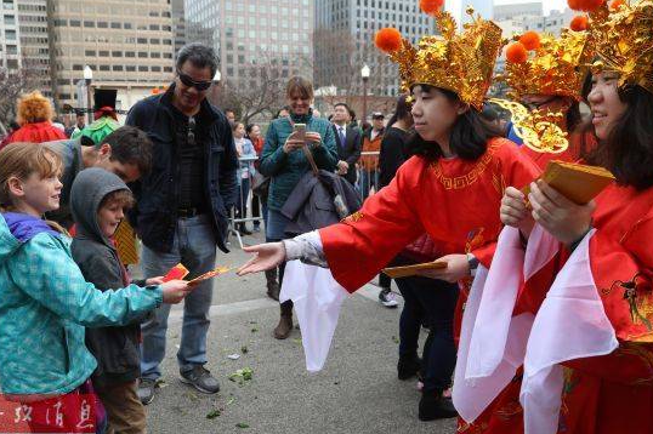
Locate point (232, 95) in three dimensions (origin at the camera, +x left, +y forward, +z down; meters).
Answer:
(8.34, 47.22, -10.83)

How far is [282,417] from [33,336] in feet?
5.61

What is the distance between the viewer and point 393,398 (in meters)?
3.63

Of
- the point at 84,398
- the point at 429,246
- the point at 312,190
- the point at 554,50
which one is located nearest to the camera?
the point at 84,398

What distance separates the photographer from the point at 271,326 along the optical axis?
4.91 m

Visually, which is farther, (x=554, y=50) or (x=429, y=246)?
(x=554, y=50)

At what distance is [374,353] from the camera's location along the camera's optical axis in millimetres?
4311

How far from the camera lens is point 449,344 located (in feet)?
10.4

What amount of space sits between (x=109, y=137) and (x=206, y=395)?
6.01 ft

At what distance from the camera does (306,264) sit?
9.32ft

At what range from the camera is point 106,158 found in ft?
10.1

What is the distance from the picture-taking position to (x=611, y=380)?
1444 millimetres

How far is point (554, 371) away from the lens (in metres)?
1.49

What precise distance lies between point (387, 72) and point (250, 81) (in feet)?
46.2

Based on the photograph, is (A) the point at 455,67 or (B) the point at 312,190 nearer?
(A) the point at 455,67

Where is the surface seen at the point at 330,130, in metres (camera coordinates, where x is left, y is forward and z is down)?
(-0.04, 4.82, -0.79)

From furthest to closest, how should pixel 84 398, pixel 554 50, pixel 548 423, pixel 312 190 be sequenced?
pixel 312 190 → pixel 554 50 → pixel 84 398 → pixel 548 423

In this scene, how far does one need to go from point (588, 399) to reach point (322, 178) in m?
3.25

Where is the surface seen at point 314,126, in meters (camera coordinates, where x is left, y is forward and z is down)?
(0.10, 4.73, -0.81)

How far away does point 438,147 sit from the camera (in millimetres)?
2616

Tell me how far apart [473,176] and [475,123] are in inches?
10.5

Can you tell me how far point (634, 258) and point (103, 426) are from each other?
7.23 ft

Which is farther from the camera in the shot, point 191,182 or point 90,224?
point 191,182
